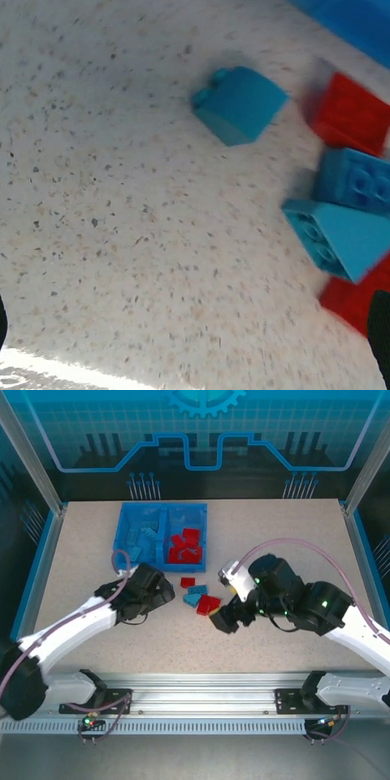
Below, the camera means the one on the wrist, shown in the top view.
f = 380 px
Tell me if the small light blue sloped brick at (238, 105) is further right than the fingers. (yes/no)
yes
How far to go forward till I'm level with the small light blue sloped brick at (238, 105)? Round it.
roughly 12 centimeters
